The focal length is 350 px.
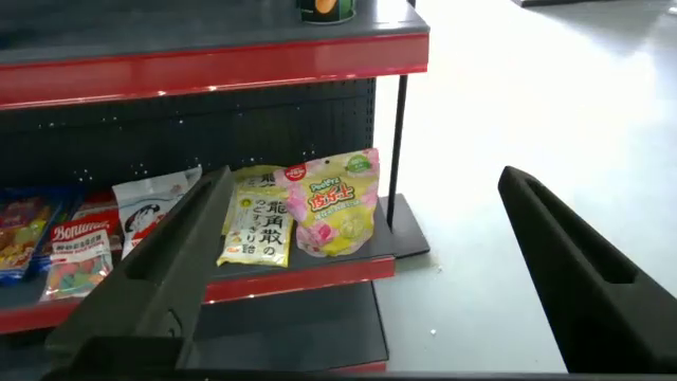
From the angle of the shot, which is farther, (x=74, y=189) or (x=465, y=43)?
(x=465, y=43)

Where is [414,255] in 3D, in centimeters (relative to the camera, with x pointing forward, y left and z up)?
(132.6, -28.8, -24.0)

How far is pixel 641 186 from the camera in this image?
5.191ft

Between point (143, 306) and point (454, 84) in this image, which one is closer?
point (143, 306)

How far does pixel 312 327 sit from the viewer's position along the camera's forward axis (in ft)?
3.200

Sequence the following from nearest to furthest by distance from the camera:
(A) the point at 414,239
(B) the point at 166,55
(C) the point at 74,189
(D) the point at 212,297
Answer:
(B) the point at 166,55 < (D) the point at 212,297 < (C) the point at 74,189 < (A) the point at 414,239

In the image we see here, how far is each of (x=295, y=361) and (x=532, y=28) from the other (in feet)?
8.846

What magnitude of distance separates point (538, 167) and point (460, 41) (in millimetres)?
1136

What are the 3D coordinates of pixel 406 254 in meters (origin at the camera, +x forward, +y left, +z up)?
(1.303, -0.255, -0.232)

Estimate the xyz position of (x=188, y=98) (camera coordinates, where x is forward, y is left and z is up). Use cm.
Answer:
(70.1, 30.5, 19.1)

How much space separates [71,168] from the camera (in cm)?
76.9

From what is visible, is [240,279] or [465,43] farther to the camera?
[465,43]

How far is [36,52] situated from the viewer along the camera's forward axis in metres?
0.335

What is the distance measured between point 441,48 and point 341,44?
2.183 metres

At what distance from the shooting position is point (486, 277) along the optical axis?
1280 millimetres

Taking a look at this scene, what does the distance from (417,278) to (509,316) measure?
32.8 cm

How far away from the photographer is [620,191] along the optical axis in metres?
1.562

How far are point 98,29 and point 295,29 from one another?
0.226 meters

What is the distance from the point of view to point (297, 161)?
2.784 feet

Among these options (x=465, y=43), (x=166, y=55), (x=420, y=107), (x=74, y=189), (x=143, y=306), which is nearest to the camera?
(x=143, y=306)

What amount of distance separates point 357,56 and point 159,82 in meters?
0.198

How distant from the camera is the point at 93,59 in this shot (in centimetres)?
32.4

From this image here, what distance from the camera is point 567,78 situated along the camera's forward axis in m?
2.094
